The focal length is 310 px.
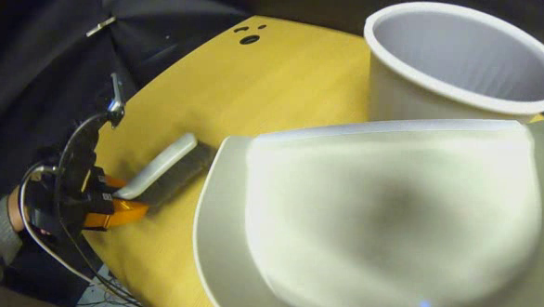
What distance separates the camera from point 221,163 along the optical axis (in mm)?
191

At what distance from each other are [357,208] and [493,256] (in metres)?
0.084

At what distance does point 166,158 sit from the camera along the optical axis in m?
0.423

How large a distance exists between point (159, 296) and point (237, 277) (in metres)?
0.330

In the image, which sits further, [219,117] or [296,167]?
[219,117]

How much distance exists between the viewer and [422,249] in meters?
0.135

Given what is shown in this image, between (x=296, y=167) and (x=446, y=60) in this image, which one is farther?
(x=446, y=60)

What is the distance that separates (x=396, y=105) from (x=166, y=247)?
39.7 cm

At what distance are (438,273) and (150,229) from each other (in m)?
0.458

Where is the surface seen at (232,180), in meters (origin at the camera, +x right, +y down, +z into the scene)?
(-0.026, 0.019, 0.192)

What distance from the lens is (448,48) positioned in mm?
328

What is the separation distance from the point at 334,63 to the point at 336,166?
19.65 inches

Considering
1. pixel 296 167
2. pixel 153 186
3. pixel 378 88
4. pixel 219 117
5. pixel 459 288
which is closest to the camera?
pixel 459 288

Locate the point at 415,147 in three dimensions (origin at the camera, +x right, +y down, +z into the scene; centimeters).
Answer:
(8.3, -0.6, 16.0)

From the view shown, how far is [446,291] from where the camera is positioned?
11.6 centimetres

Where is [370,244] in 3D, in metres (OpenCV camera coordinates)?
(0.054, 0.057, 0.149)

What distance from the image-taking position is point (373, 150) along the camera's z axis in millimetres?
171

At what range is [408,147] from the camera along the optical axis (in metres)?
0.162

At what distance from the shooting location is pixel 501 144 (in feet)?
0.447

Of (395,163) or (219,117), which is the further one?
(219,117)

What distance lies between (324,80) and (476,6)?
0.325 meters

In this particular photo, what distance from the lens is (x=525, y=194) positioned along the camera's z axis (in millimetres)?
118

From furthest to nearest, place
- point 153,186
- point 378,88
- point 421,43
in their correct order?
point 153,186 → point 421,43 → point 378,88
